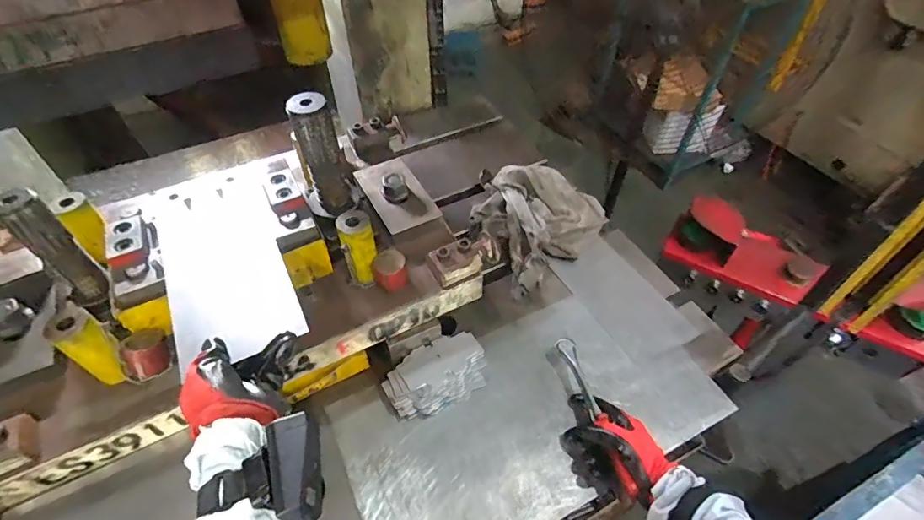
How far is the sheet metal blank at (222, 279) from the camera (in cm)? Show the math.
Edges: (198, 189), (241, 360)
Actual span ≈ 19.9 cm
Span in the image = sqrt((241 - 198)^2 + (360 - 189)^2) = 176 px
Focal length ≈ 470 px
Depth = focal length * actual span / span in the image = 470 * 19.9 / 176 = 53.1 cm
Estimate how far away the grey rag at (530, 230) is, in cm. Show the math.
Edges: (512, 290), (607, 218)
Actual span ≈ 21.1 cm
Span in the image = sqrt((607 - 512)^2 + (290 - 218)^2) = 119 px
Depth = focal length * actual span / span in the image = 470 * 21.1 / 119 = 83.3 cm
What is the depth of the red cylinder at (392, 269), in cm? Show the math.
Edges: (391, 247), (390, 292)
Actual span ≈ 5.7 cm
Span in the image = sqrt((391 - 390)^2 + (292 - 247)^2) = 45 px
Depth = focal length * actual span / span in the image = 470 * 5.7 / 45 = 59.5 cm
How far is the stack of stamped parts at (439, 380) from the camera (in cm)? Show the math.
Edges: (387, 398), (484, 349)
Actual span ≈ 14.7 cm
Span in the image = sqrt((484 - 387)^2 + (398 - 349)^2) = 109 px
Depth = focal length * actual span / span in the image = 470 * 14.7 / 109 = 63.4 cm
